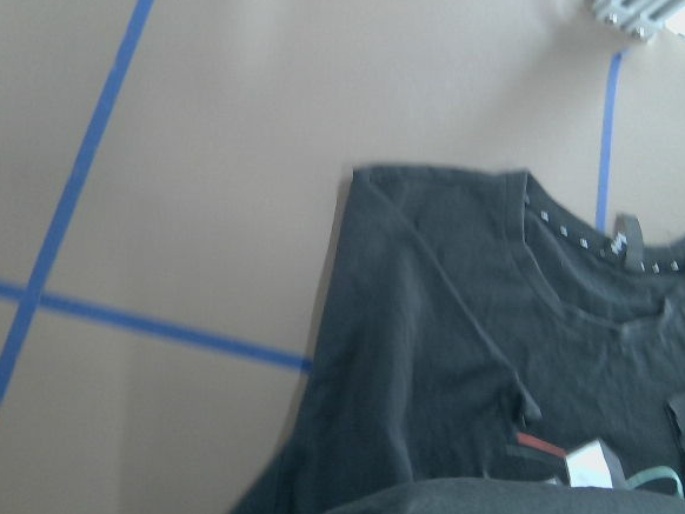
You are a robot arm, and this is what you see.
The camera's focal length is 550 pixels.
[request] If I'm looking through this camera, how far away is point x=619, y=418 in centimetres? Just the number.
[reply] 42.3
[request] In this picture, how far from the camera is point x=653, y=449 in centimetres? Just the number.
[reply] 42.4
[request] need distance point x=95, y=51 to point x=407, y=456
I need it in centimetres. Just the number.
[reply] 35.1
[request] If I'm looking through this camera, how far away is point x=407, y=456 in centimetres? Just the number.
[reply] 36.0
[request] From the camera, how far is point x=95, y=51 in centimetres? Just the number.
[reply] 38.6
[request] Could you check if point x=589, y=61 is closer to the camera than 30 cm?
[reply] No
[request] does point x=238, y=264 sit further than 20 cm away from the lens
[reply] Yes
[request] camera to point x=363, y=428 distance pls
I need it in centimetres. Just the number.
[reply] 35.9
